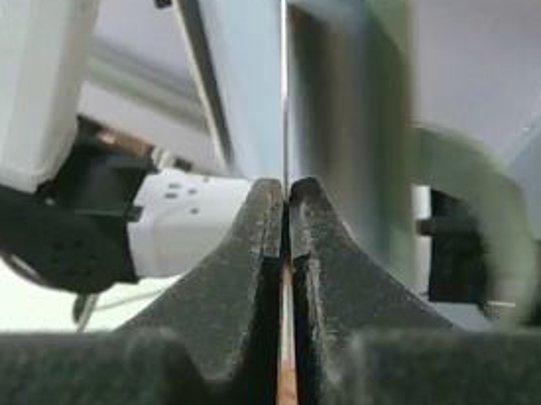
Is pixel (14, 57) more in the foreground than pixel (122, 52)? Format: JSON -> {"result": true}
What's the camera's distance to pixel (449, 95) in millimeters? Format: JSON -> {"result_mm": 803}
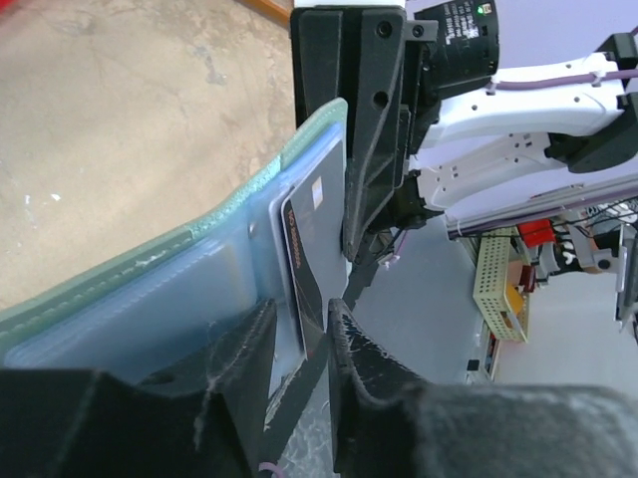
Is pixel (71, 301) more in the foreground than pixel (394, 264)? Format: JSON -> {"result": true}
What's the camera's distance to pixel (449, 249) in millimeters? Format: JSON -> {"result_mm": 971}
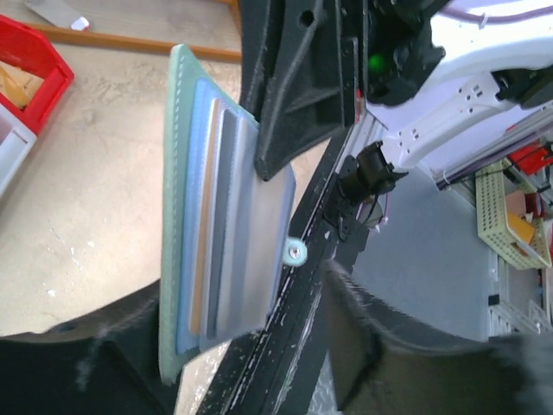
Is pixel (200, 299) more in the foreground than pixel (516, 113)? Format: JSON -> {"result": true}
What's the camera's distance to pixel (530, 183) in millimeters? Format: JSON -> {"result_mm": 1059}
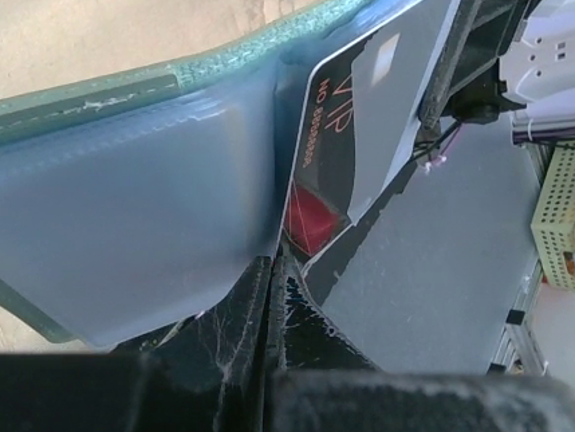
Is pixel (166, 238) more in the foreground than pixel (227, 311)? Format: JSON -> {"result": false}
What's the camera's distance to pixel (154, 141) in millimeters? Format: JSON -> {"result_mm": 100}
